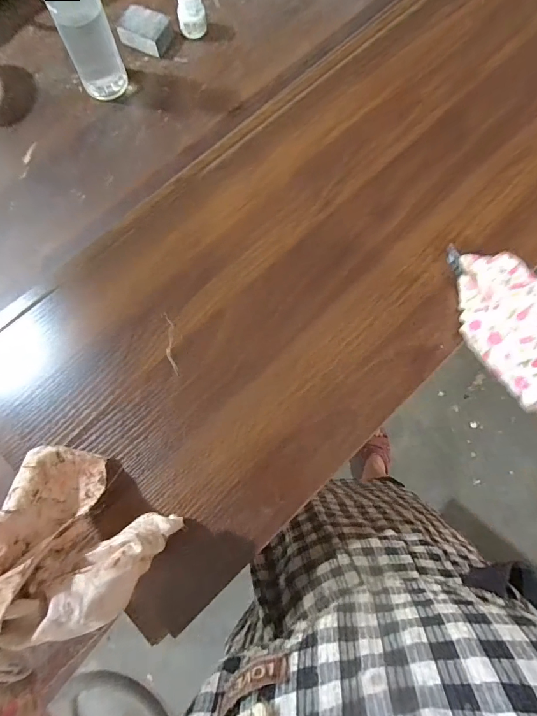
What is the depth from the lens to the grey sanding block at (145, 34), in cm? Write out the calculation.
Edges: (118, 20), (171, 41)
Actual size across the line of sight ~ 8.5 cm
Size in pixels = sqrt((171 - 118)**2 + (41 - 20)**2) = 57 px
Focal length ~ 380 px
Distance = focal length * actual size / size in pixels = 380 * 8.5 / 57 = 56.7 cm
